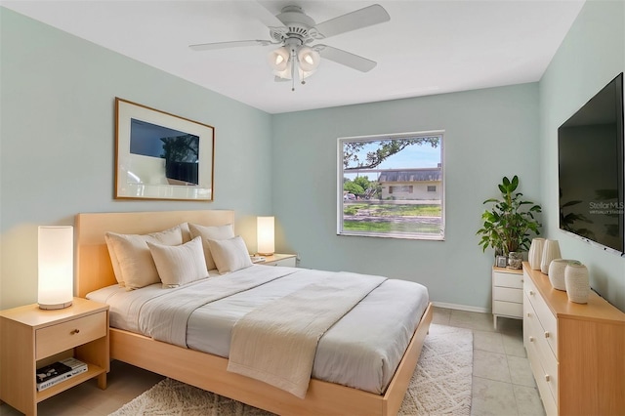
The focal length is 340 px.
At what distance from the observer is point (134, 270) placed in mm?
2703

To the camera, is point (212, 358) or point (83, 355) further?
point (83, 355)

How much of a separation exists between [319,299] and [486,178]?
2.65 m

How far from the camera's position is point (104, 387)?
7.93 feet

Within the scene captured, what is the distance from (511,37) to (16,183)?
3843 mm

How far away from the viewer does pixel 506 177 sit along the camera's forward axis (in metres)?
3.81

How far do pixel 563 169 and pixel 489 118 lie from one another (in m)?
1.60

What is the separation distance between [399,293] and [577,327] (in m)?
1.20

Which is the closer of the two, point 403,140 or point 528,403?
point 528,403

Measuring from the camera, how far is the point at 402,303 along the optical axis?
2473mm

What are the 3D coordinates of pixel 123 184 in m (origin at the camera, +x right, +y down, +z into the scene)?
(-1.71, -0.22, 3.06)

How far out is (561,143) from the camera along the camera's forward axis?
256 centimetres

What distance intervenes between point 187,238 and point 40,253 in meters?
1.31

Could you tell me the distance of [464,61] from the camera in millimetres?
3141

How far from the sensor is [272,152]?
520cm

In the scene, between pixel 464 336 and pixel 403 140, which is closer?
pixel 464 336

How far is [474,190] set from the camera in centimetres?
399

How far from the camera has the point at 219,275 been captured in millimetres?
3201

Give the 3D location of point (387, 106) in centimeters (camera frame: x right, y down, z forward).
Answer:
(97, -132, 441)

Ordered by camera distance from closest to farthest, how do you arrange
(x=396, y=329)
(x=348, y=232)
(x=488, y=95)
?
1. (x=396, y=329)
2. (x=488, y=95)
3. (x=348, y=232)

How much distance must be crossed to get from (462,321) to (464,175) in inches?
66.0

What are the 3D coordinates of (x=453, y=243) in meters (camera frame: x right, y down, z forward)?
(1.70, 0.43, 4.08)

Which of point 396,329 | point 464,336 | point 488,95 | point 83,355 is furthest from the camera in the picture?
point 488,95
